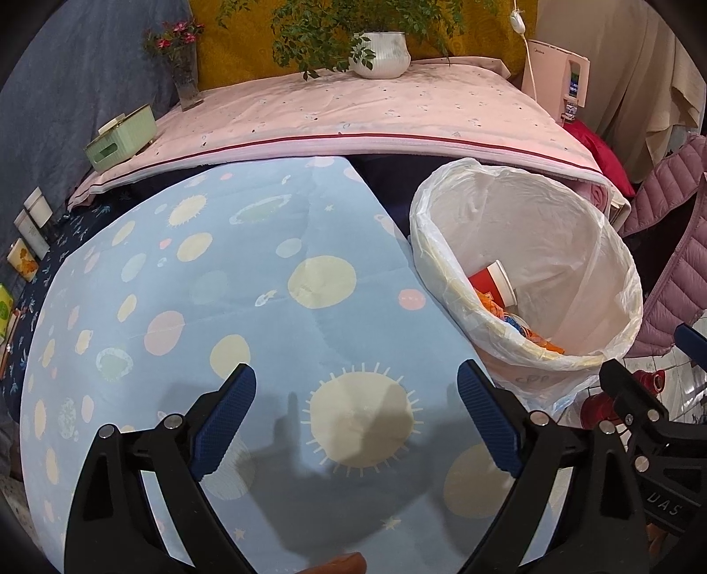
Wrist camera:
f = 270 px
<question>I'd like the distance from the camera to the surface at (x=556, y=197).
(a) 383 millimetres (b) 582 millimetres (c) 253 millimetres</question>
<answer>(c) 253 millimetres</answer>
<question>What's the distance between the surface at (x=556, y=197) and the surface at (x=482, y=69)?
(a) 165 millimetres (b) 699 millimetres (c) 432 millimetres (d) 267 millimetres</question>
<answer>(b) 699 millimetres</answer>
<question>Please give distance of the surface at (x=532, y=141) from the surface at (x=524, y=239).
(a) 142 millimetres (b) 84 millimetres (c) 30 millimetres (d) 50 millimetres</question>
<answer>(a) 142 millimetres</answer>
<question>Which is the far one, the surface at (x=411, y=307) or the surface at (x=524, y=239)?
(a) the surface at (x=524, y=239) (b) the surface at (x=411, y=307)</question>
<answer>(a) the surface at (x=524, y=239)</answer>
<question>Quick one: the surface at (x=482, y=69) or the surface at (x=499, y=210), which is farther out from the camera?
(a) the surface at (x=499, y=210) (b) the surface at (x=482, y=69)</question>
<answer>(b) the surface at (x=482, y=69)</answer>
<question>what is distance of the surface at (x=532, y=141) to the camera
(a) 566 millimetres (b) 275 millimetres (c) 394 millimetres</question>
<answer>(b) 275 millimetres</answer>
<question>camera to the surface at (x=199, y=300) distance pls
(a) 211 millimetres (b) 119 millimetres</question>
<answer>(a) 211 millimetres</answer>
